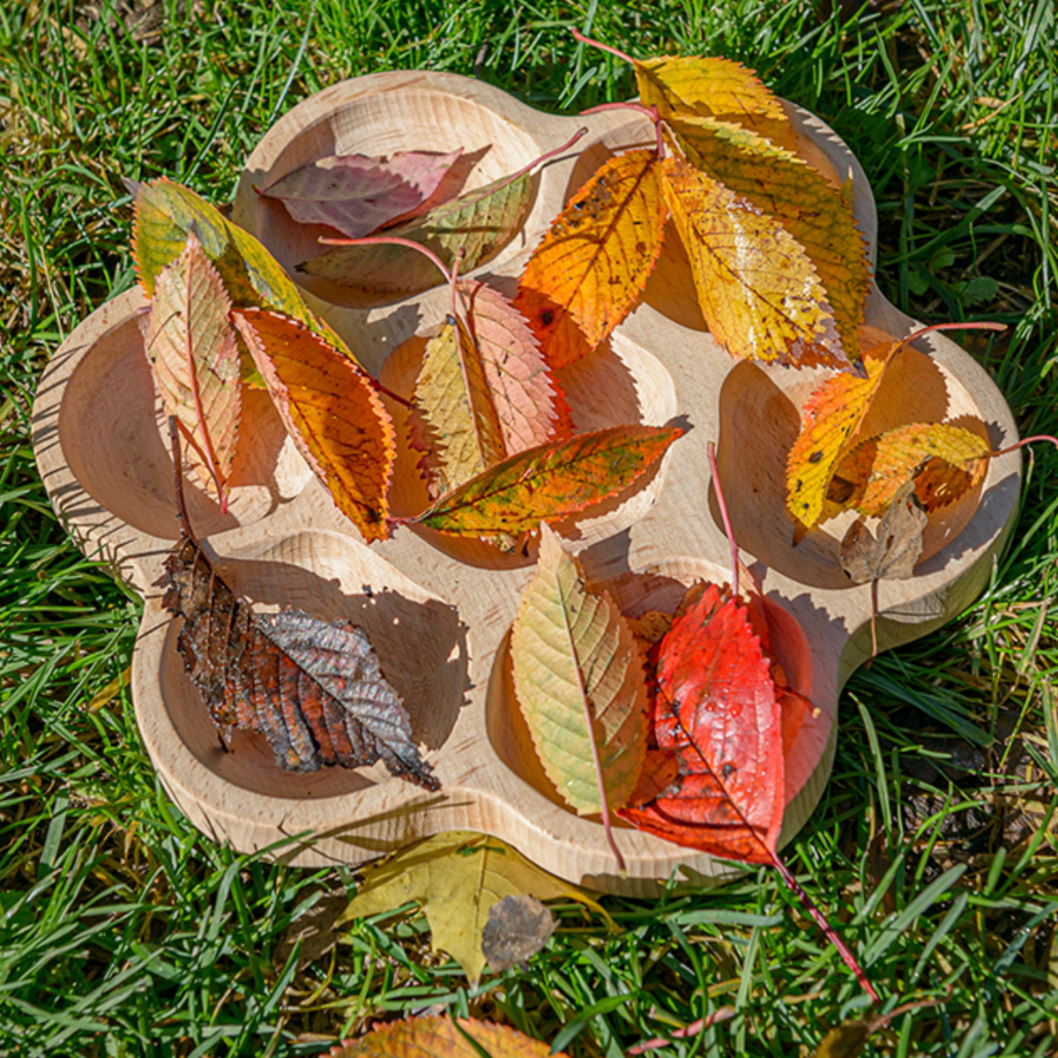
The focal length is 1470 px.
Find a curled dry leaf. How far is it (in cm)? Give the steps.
Location: (578, 684)
Endpoints: (545, 525), (608, 829)
Size in pixels = sqrt((608 - 545)^2 + (829 - 525)^2) = 310 px
True size: about 8.6 cm
Depth = focal length * true size / size in pixels = 1470 * 8.6 / 310 = 40.8 cm
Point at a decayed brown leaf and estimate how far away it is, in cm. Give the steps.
Location: (285, 673)
Endpoints: (164, 568), (437, 787)
Size in pixels = sqrt((437 - 164)^2 + (787 - 568)^2) = 350 px
True size: about 10.1 cm
Depth = focal length * true size / size in pixels = 1470 * 10.1 / 350 = 42.4 cm
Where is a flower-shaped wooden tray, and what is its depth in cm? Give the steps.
Location: (471, 583)
Endpoints: (85, 546), (1019, 465)
Size in pixels = sqrt((1019 - 85)^2 + (546 - 465)^2) = 938 px
True size: about 28.7 cm
Depth = focal length * true size / size in pixels = 1470 * 28.7 / 938 = 45.0 cm
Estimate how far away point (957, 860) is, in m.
0.439
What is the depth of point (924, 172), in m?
0.532
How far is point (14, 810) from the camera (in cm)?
46.3
